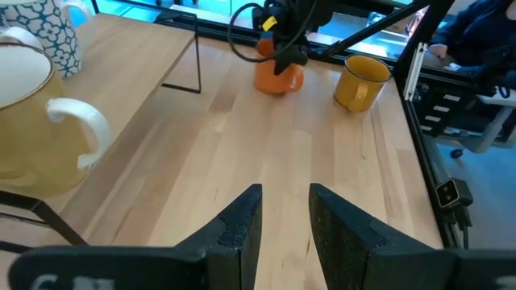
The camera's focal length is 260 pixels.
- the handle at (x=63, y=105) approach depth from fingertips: 3.9 inches
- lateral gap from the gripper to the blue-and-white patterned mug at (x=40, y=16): 10.7 inches left
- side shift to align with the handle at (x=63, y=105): 6.3 inches left
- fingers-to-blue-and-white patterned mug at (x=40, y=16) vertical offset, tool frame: 3.8 inches up
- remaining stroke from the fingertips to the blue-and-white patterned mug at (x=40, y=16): 9.6 inches
